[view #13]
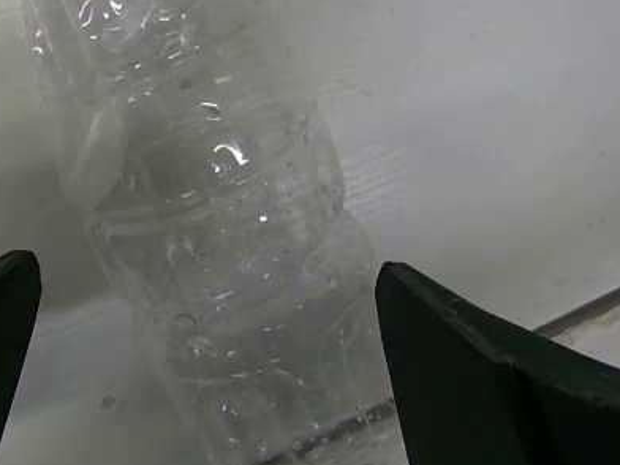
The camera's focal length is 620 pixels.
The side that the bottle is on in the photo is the left.
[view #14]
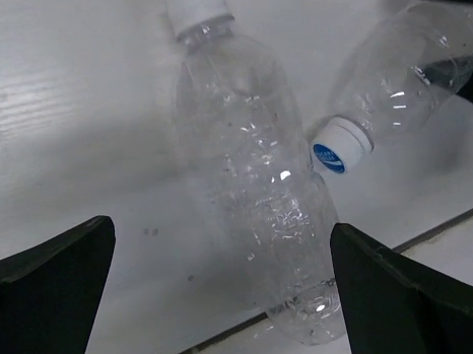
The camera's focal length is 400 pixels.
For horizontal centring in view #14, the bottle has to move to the left.
